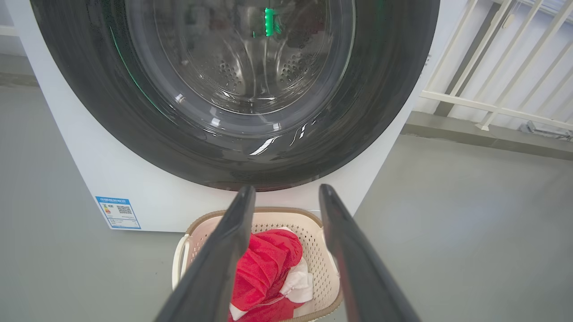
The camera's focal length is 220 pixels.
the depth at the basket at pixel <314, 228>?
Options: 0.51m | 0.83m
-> 0.51m
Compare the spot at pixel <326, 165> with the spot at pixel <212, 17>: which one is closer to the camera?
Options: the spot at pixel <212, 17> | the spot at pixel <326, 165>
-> the spot at pixel <212, 17>
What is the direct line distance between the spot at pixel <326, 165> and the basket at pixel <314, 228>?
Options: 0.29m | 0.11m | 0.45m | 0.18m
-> 0.18m
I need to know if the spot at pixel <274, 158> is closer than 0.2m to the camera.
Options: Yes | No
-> No
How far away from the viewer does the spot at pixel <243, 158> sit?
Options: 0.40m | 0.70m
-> 0.40m
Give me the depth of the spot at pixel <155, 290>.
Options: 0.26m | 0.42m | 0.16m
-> 0.42m
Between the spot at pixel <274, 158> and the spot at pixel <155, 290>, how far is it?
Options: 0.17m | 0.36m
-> 0.36m
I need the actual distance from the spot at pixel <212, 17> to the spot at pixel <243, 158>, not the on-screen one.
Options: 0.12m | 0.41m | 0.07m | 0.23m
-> 0.23m
